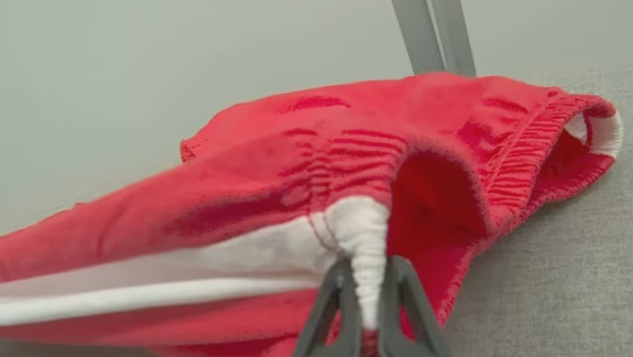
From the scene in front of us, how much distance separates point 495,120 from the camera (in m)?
0.197

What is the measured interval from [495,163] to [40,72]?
0.852 meters

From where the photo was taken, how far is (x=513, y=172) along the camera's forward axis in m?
0.179

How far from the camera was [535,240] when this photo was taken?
0.665 ft

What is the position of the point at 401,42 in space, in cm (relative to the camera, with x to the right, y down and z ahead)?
(10.4, -16.3, 66.8)

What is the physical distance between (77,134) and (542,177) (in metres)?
0.860

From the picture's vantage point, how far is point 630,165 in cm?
22.0

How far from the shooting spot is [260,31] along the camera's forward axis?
2.350 feet

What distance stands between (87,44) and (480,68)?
54.9cm

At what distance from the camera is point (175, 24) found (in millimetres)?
749

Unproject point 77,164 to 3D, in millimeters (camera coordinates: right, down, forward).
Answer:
(-409, -21, 962)

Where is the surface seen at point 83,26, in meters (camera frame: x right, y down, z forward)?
(-0.323, -0.209, 0.795)

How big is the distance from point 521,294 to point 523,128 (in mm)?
59

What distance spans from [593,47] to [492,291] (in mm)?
499

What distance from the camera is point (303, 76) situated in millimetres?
732

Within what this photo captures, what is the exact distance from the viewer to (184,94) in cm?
80.8

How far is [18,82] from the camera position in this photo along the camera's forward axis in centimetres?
89.2
